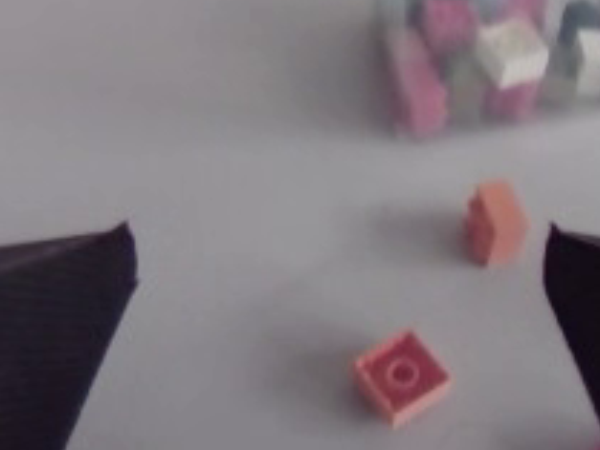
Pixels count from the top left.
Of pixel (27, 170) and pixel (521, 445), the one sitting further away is pixel (27, 170).
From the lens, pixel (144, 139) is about 40.0 centimetres away.
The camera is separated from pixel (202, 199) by 36.9 centimetres.
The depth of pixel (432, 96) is 35.8 centimetres.
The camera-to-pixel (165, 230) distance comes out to 35.8 centimetres.
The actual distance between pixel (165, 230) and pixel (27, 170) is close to 10.7 centimetres.
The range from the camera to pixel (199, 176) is 37.9 centimetres.
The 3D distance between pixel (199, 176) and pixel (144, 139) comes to 5.0 centimetres.
